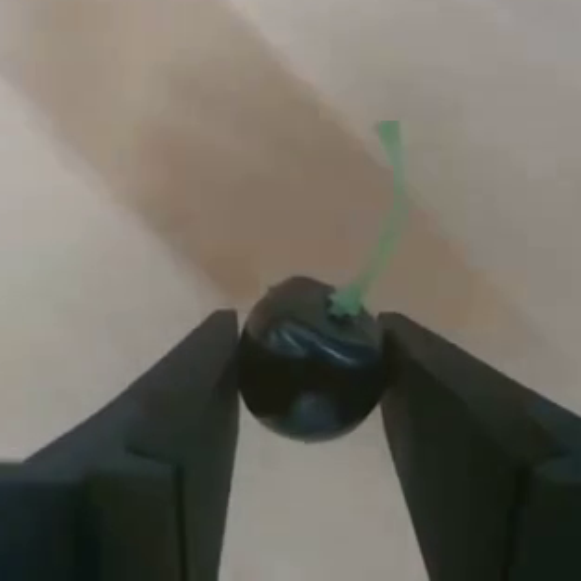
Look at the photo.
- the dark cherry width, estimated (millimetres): 24
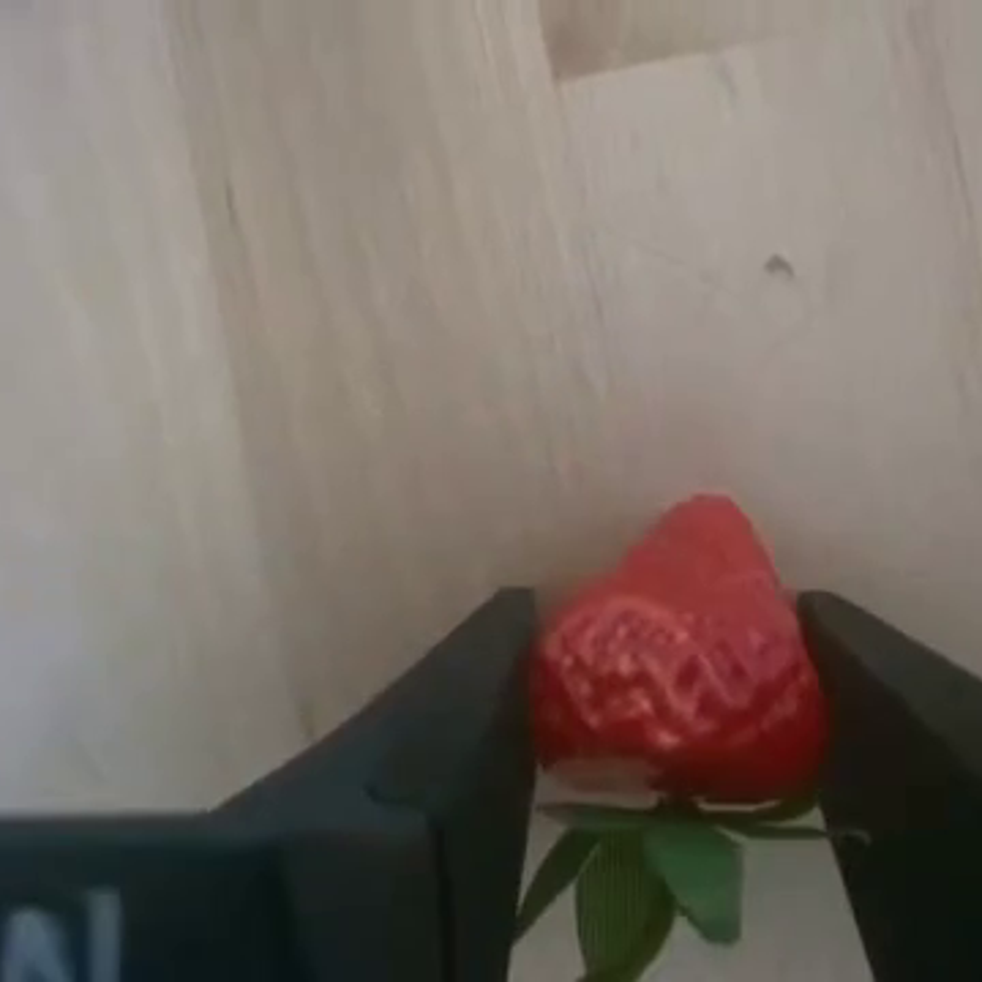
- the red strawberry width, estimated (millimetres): 26
